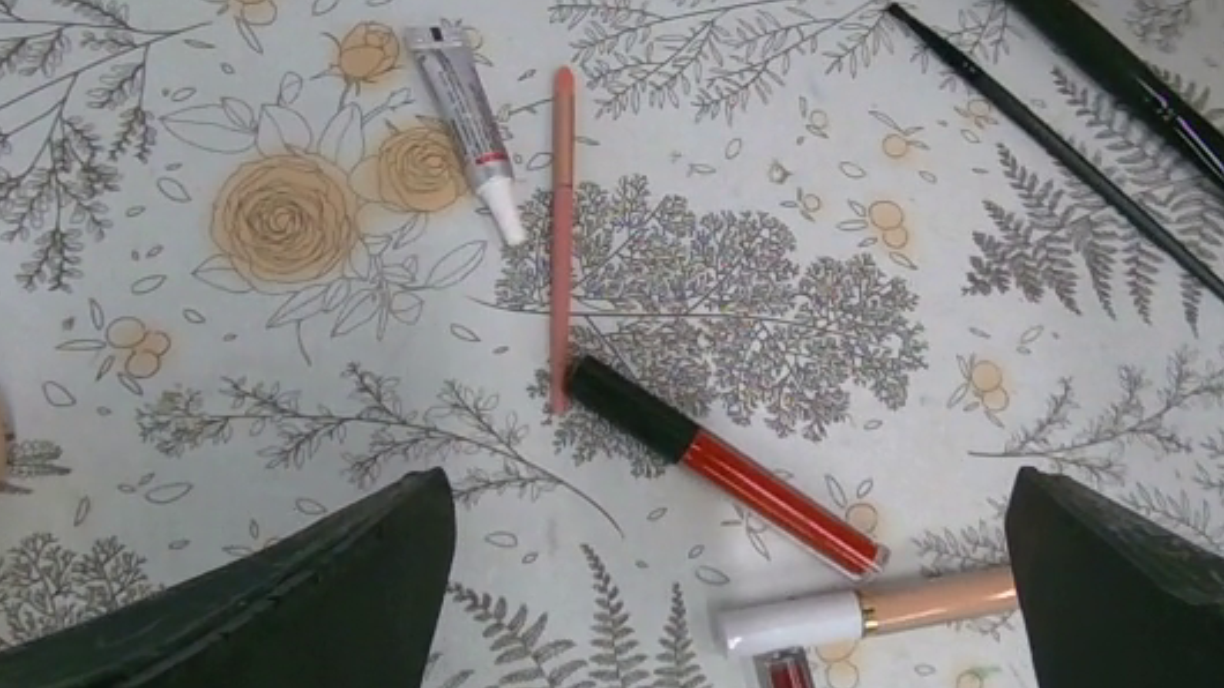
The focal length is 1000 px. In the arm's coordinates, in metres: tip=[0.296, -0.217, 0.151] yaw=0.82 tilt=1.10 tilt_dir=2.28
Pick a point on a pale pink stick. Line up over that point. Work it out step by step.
Pale pink stick: pixel (564, 77)
Spot straight below the gripper: (630, 541)
Offset right in the picture ≈ -0.025 m
Offset up in the picture ≈ 0.138 m
Picture right, in the arm's axes = (cos(yaw), sin(yaw)) = (cos(0.82), sin(0.82)) = (0.682, 0.731)
Picture up, in the arm's axes = (-sin(yaw), cos(yaw)) = (-0.731, 0.682)
Move = offset right × picture right + offset up × picture up = -0.025 × (0.682, 0.731) + 0.138 × (-0.731, 0.682) = (-0.118, 0.076) m
Target = tip + move = (0.296, -0.217) + (-0.118, 0.076) = (0.178, -0.141) m
Distance to move = √((-0.118)² + 0.076²) = 0.140 m
Already lined up (within 0.02 m)? 0.140 ≥ 0.02, so no
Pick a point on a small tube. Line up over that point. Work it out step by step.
Small tube: pixel (442, 54)
Spot straight below the gripper: (630, 541)
Offset right in the picture ≈ -0.061 m
Offset up in the picture ≈ 0.140 m
Picture right, in the arm's axes = (cos(yaw), sin(yaw)) = (cos(0.82), sin(0.82)) = (0.682, 0.731)
Picture up, in the arm's axes = (-sin(yaw), cos(yaw)) = (-0.731, 0.682)
Move = offset right × picture right + offset up × picture up = -0.061 × (0.682, 0.731) + 0.140 × (-0.731, 0.682) = (-0.144, 0.051) m
Target = tip + move = (0.296, -0.217) + (-0.144, 0.051) = (0.152, -0.166) m
Distance to move = √((-0.144)² + 0.051²) = 0.153 m
Already lined up (within 0.02 m)? 0.153 ≥ 0.02, so no
